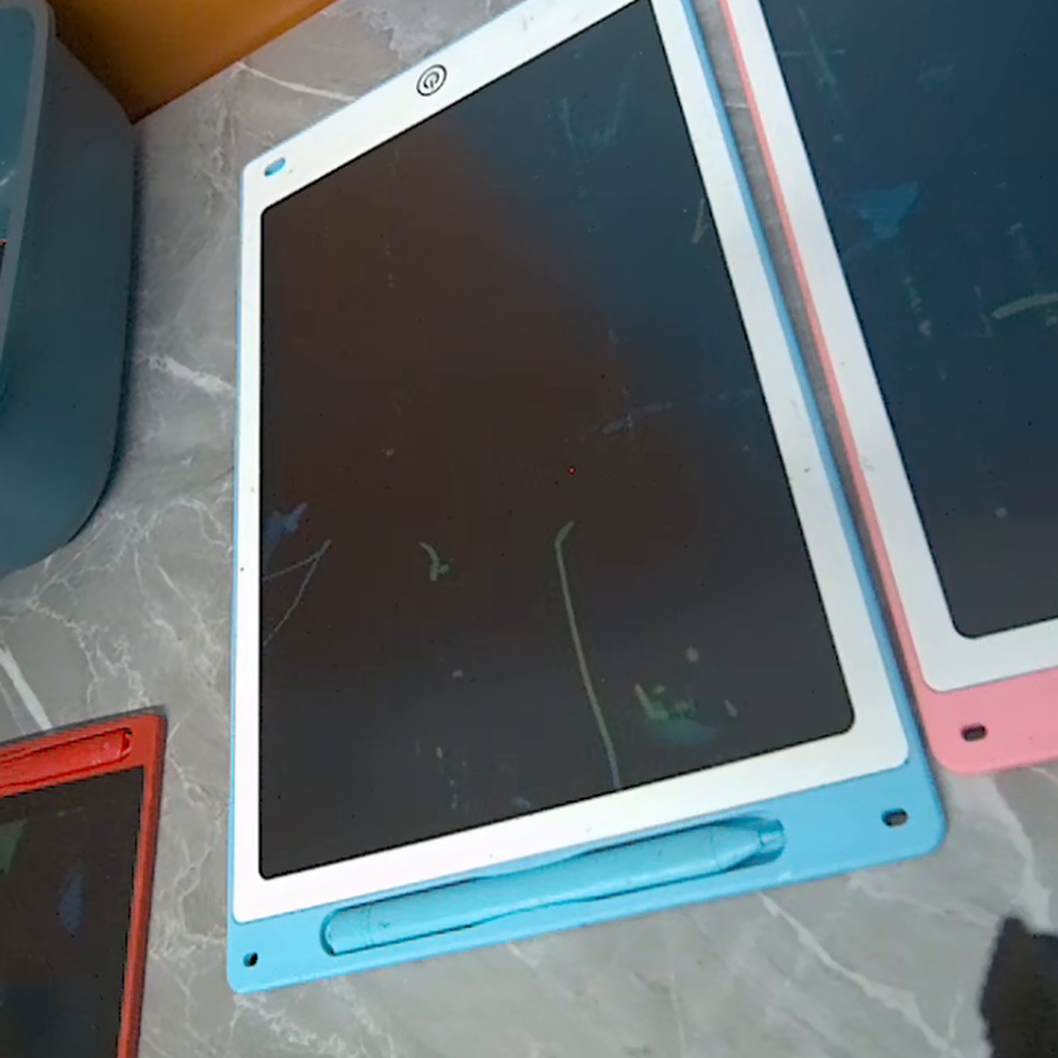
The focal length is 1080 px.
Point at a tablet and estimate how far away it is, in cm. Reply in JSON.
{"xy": [571, 711], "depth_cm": 27.7}
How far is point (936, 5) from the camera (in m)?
0.306
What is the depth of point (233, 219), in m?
0.446
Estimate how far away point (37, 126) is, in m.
0.414
